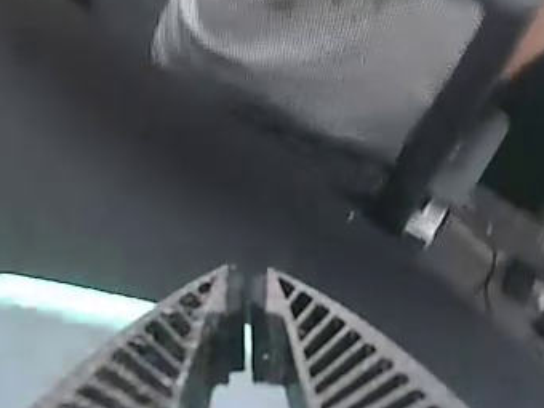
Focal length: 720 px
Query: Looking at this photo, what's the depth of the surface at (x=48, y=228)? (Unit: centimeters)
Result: 43 cm
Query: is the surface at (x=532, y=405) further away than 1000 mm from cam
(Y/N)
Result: N
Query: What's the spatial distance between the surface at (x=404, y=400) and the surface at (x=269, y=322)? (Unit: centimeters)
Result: 3 cm
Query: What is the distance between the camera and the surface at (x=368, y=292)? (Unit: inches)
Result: 18 in
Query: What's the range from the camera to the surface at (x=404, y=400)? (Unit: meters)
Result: 0.10 m
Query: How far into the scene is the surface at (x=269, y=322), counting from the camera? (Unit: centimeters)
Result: 12 cm
